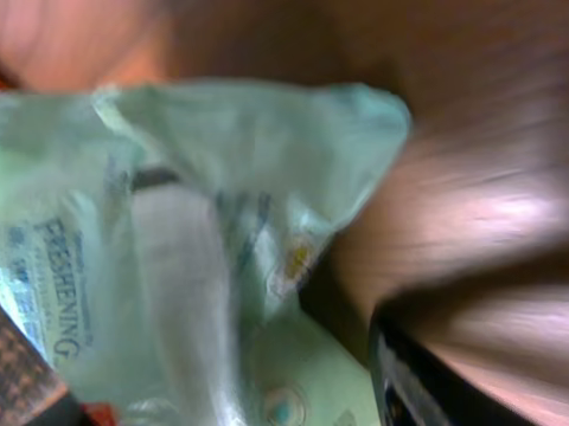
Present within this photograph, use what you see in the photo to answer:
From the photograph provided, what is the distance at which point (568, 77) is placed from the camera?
4.4 cm

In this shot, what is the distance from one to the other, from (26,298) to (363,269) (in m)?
0.066

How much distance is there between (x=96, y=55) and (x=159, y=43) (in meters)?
0.036

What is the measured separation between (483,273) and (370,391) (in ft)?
0.167

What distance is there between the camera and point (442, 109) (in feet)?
0.183

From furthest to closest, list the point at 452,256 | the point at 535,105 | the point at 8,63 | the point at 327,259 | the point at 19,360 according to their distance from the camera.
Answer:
1. the point at 19,360
2. the point at 8,63
3. the point at 327,259
4. the point at 452,256
5. the point at 535,105

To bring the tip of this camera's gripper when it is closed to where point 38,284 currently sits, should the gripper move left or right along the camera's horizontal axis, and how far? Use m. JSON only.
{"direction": "left", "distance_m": 0.034}

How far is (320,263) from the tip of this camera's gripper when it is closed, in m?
0.028

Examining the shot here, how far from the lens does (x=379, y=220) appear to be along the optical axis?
7.5 centimetres

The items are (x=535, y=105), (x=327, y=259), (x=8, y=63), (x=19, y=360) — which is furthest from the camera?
(x=19, y=360)

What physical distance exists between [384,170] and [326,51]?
22 mm

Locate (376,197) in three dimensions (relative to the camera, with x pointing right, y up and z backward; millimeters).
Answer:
(17, 3, -72)

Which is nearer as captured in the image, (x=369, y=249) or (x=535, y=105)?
(x=535, y=105)

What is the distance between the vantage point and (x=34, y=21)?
0.410ft

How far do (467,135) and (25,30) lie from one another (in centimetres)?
15.6

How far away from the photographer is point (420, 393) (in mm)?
68

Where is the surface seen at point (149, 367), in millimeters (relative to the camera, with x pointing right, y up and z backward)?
(-24, -28, -67)

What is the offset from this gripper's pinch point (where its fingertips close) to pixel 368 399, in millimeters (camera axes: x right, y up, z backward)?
(29, -13, -5)

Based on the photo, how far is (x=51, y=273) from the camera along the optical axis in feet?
0.207

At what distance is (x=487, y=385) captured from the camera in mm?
82

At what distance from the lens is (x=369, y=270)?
0.085m

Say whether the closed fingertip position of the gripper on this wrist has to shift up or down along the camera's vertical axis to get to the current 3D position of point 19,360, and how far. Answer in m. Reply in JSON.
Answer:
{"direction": "down", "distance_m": 0.186}

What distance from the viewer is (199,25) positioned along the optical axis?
7.7 centimetres

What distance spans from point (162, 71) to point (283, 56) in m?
0.040

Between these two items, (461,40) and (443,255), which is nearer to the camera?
(461,40)

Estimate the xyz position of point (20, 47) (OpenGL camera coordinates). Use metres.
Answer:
(-0.108, 0.068, -0.147)
